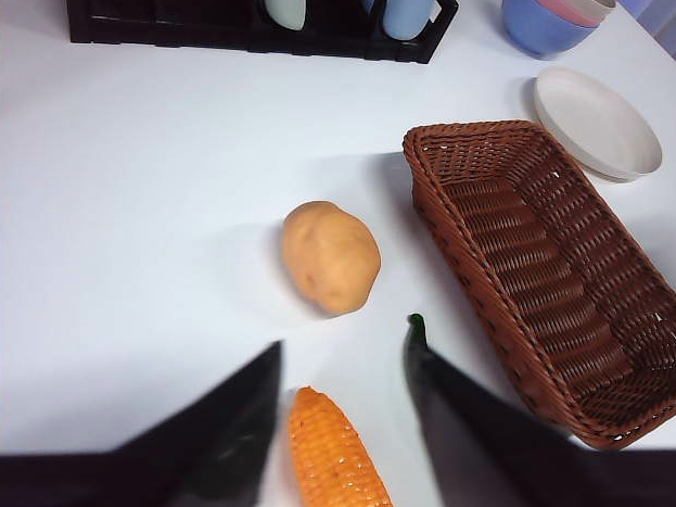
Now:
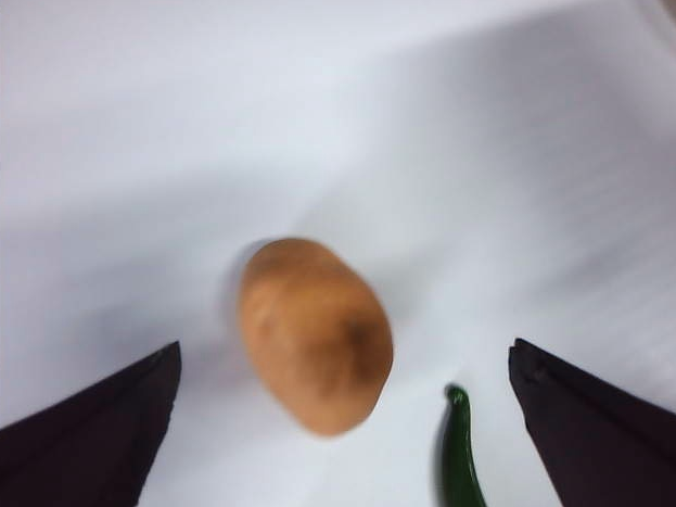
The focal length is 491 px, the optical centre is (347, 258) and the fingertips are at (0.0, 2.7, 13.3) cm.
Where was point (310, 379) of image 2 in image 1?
[338, 260]
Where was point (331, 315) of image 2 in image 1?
[348, 229]
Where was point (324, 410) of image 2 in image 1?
[344, 281]
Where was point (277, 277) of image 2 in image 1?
[313, 209]
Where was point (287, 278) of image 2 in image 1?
[320, 209]
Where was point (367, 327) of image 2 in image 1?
[367, 238]
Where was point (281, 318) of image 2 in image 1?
[319, 227]
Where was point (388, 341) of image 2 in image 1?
[379, 251]
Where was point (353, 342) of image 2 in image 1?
[361, 242]
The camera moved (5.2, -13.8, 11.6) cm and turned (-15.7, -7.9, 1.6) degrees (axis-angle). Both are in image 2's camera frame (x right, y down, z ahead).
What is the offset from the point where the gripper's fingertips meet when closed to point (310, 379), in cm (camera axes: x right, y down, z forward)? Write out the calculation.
In image 1: (338, 260)
Lens distortion: small
With the camera's turn undone = (338, 260) rotated by (15.7, 7.9, -1.6) degrees = (405, 121)
Shift in y = 121 - 379 = -258 px
Pixels from centre = 121 - 258 = -137 px
Depth = (focal length * move down - pixels from centre * move ahead) / shift = (491 * (-13.8) - (-137) * 11.6) / (-258) = (-6775.8 - (-1589.2)) / (-258) = -5186.6 / (-258) = 20.1 cm
Right of the camera = (x - centre x) * depth / focal length = (310 - 347) * 20.1 / 491 = -1.5 cm
Down from the camera = (y - centre y) * depth / focal length = (379 - 258) * 20.1 / 491 = 5.0 cm
From the fingertips = (right, down, depth) - fingertips = (-1.5, 5.0, 20.1) - (0.0, 2.7, 13.3) = (-1.5, 2.3, 6.8) cm
Between the fingers? no
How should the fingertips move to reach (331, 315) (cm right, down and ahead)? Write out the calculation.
In image 1: (348, 229)
Lens distortion: small
With the camera's turn undone = (348, 229) rotated by (15.7, 7.9, -1.6) degrees = (416, 86)
Shift in y = 86 - 315 = -229 px
Pixels from centre = 86 - 258 = -172 px
Depth = (focal length * move down - pixels from centre * move ahead) / shift = (491 * (-13.8) - (-172) * 11.6) / (-229) = (-6775.8 - (-1995.2)) / (-229) = -4780.6 / (-229) = 20.9 cm
Right of the camera = (x - centre x) * depth / focal length = (331 - 347) * 20.9 / 491 = -0.7 cm
Down from the camera = (y - centre y) * depth / focal length = (315 - 258) * 20.9 / 491 = 2.4 cm
From the fingertips = (right, down, depth) - fingertips = (-0.7, 2.4, 20.9) - (0.0, 2.7, 13.3) = (-0.7, -0.3, 7.6) cm
Between the fingers? no
